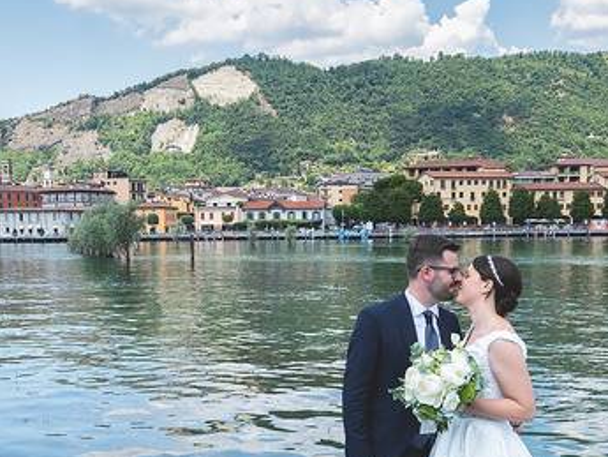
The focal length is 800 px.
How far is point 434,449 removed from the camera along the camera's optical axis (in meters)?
4.75

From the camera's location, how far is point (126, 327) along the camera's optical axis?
3124cm

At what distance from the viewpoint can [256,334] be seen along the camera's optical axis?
1123 inches

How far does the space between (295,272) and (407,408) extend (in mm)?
62057

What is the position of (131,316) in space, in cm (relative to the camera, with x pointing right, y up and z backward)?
(-757, -408, -3532)

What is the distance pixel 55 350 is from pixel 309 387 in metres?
10.2

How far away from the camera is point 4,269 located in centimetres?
7950

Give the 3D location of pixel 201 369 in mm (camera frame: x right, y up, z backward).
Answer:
(-2677, -3837, -20953)

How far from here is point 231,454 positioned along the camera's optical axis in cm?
1247

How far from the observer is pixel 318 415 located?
49.6ft

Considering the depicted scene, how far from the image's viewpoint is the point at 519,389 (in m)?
4.44

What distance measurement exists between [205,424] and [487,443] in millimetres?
10762

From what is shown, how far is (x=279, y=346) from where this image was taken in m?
25.3

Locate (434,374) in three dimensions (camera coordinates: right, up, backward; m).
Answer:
(0.74, -0.84, -4.36)

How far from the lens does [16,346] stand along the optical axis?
2550 centimetres

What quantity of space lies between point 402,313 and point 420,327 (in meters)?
0.15

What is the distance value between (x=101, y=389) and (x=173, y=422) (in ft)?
13.3
